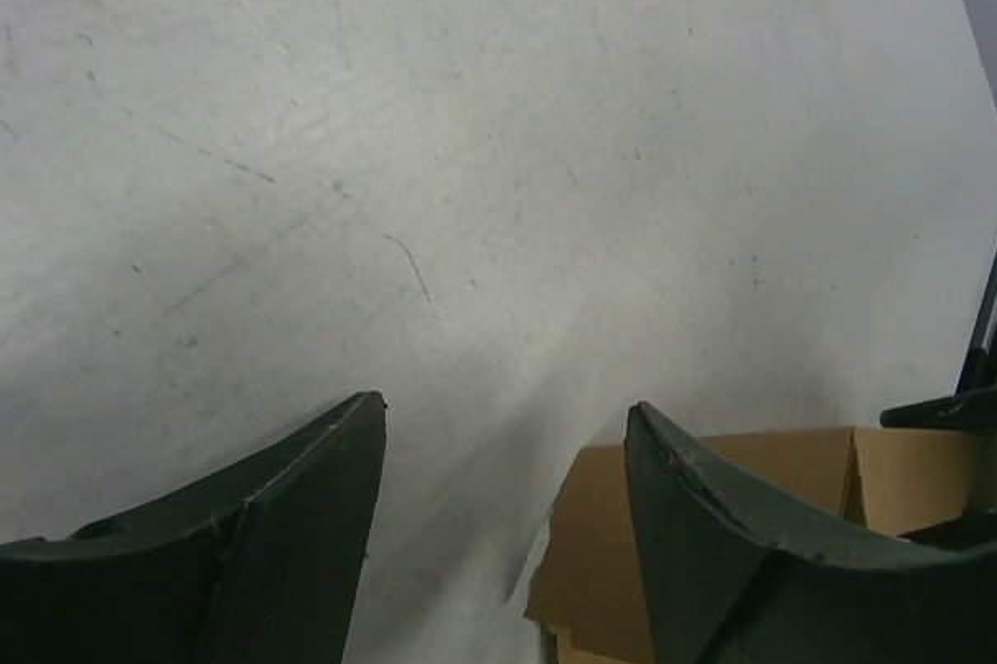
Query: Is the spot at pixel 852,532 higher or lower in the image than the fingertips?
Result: lower
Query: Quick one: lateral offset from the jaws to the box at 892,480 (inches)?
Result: right 3.5
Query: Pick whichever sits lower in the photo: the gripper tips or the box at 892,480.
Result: the box at 892,480
